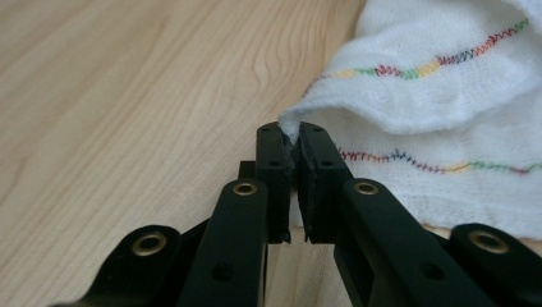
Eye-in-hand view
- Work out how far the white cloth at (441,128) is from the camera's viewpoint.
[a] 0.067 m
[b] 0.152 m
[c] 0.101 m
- c
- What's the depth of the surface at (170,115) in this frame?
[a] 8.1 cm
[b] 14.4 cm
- b
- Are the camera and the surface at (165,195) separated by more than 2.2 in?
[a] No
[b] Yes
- b
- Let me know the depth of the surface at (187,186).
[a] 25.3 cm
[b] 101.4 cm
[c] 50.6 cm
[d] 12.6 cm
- d
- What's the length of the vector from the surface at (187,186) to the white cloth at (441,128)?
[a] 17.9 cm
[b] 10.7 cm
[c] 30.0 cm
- b
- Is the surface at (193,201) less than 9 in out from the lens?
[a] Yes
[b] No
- a
